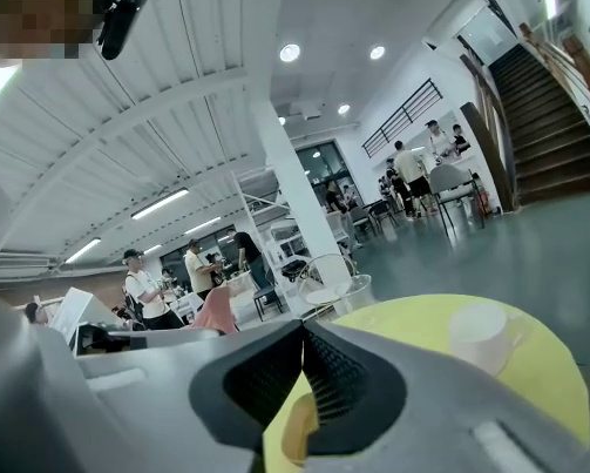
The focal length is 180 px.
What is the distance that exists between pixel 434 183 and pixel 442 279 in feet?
3.474

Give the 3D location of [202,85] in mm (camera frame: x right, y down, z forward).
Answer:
(-936, -1486, 1330)

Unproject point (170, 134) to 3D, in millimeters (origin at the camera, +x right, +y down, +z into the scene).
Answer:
(-1641, -1323, 1881)

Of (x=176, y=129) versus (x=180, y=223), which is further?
(x=180, y=223)

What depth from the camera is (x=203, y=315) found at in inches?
66.84

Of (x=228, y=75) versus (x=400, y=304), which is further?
(x=228, y=75)

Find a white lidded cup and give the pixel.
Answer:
(486, 336)

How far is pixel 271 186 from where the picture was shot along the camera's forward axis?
2559 millimetres

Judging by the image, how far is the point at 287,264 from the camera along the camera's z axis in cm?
214.5

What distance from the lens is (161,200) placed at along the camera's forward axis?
2.690 metres

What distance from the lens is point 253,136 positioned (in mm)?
2770

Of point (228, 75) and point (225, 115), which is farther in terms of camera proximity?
point (225, 115)

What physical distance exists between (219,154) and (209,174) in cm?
55.1

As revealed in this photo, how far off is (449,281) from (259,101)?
2602 mm

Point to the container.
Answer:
[297, 431]

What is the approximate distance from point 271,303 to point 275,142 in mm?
2774

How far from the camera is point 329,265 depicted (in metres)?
1.763

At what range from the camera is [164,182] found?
2797 millimetres

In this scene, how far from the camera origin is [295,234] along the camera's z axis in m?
2.057
